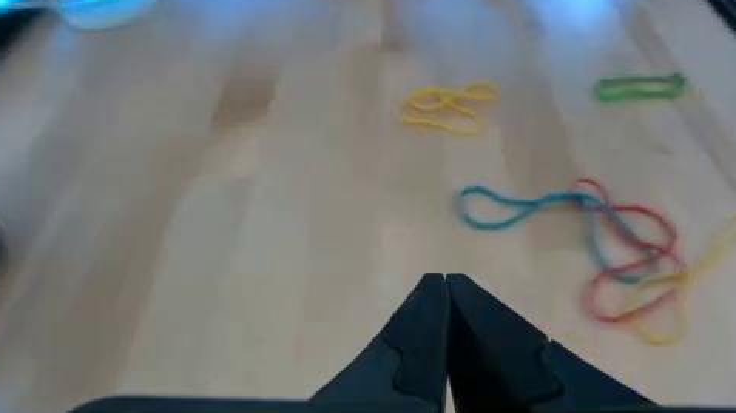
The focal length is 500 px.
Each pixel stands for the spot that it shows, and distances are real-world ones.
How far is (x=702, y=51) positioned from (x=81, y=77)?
567 millimetres

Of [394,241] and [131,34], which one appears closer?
[394,241]

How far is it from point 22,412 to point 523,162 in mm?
336

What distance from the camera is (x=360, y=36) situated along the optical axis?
488 millimetres

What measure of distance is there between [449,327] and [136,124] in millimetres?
404

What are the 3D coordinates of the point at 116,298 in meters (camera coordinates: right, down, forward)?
(-0.151, 0.055, 0.303)

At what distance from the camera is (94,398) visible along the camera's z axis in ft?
0.861

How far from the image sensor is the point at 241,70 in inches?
18.19

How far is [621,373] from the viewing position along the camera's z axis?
25.0cm

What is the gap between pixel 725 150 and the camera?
0.351 metres

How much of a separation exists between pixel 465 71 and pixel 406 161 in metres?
0.124

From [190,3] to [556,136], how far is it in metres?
0.425

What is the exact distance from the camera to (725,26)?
17.99 inches

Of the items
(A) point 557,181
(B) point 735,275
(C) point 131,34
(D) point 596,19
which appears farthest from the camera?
(C) point 131,34

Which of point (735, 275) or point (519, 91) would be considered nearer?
point (735, 275)

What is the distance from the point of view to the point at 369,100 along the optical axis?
0.418 meters

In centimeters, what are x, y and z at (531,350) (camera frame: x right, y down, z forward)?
(2.3, 2.0, 6.9)

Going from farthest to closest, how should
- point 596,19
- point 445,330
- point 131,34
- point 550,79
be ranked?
point 131,34 > point 596,19 > point 550,79 > point 445,330

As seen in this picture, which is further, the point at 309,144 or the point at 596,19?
the point at 596,19

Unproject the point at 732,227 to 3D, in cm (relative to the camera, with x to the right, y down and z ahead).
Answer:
(22.9, 1.3, 30.5)

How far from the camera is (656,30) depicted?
46.1cm

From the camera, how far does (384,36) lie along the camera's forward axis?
485 millimetres

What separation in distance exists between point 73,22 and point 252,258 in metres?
0.395
